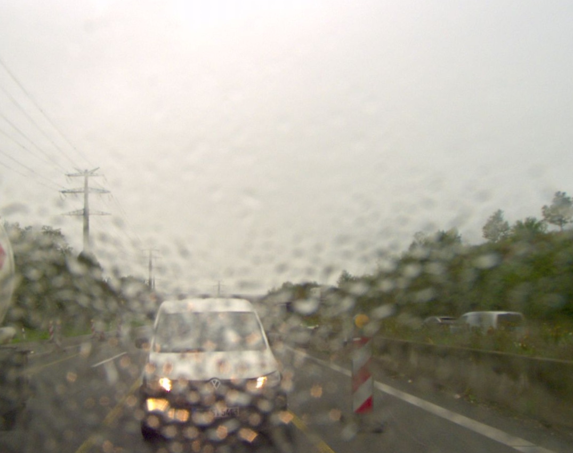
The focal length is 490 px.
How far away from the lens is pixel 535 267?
201ft

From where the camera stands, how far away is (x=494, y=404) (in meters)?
8.00

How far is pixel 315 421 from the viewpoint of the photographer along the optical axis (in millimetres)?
7159

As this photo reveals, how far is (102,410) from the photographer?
25.0 feet

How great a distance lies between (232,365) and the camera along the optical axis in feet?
19.5

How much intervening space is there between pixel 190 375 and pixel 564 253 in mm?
61246

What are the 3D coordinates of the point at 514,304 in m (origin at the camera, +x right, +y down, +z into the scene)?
(23.12, 8.97, 57.27)

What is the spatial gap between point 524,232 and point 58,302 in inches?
2519

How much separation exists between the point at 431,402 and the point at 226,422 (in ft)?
16.6

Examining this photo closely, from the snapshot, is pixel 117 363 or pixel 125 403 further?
pixel 117 363

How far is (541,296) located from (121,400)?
2144 inches

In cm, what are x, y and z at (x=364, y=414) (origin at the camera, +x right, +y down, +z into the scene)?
(96, 248, 635)

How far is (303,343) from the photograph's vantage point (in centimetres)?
2321

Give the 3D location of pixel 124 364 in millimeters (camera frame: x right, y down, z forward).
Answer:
(-5660, 4705, 15492)

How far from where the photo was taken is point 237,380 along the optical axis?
543 centimetres

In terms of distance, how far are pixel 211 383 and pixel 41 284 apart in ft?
160

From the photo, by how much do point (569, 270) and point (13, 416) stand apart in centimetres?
6080

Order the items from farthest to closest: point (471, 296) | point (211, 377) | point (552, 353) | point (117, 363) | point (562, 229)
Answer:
1. point (562, 229)
2. point (471, 296)
3. point (117, 363)
4. point (552, 353)
5. point (211, 377)

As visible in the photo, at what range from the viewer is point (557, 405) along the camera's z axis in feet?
22.3

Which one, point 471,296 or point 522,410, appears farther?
point 471,296

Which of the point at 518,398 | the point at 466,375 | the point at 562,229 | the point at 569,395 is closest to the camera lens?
the point at 569,395

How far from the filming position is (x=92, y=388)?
33.3 feet

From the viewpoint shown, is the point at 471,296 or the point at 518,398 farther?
the point at 471,296
